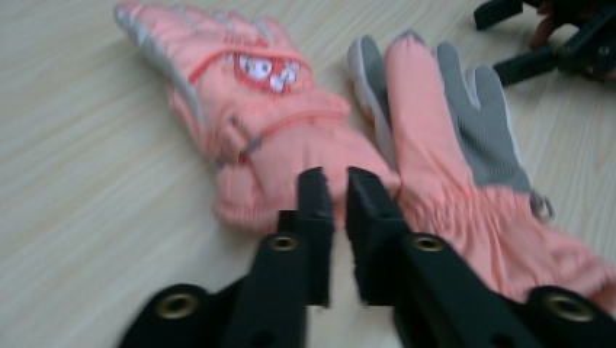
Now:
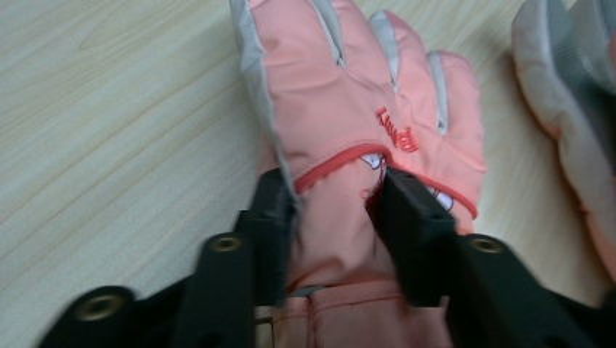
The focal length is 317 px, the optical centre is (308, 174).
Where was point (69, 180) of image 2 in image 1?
[22, 158]
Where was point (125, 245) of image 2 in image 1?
[60, 198]
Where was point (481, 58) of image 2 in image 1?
[336, 80]
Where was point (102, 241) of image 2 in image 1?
[42, 195]
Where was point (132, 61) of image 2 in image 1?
[80, 83]
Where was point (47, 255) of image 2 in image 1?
out of view
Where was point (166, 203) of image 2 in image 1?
[93, 171]
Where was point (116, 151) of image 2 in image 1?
[61, 139]
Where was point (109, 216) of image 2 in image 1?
[50, 180]
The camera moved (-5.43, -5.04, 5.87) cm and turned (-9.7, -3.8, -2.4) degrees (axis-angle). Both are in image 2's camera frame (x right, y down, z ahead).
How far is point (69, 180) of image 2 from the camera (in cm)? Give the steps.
Same point in image 1: (22, 158)
Lens distortion: small
Without the rotation = (22, 158) rotated by (9.7, 3.8, 2.4) degrees = (53, 94)
Disparity in y = 94 − 180 = -86 px
Pixels from centre = 94 − 174 = -80 px
Depth = (focal length × move down − pixels from centre × move ahead) ÷ disparity = (317 × (-5.04) − (-80) × 5.87) ÷ (-86) = (-1597.68 − (-469.6)) ÷ (-86) = -1128.08 ÷ (-86) = 13.1 cm
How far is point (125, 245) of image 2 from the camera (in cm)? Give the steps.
Same point in image 1: (60, 198)
Lens distortion: small
Without the rotation = (60, 198) rotated by (9.7, 3.8, 2.4) degrees = (92, 135)
Disparity in y = 135 − 245 = -110 px
Pixels from centre = 135 − 174 = -39 px
Depth = (focal length × move down − pixels from centre × move ahead) ÷ disparity = (317 × (-5.04) − (-39) × 5.87) ÷ (-110) = (-1597.68 − (-228.93)) ÷ (-110) = -1368.75 ÷ (-110) = 12.4 cm
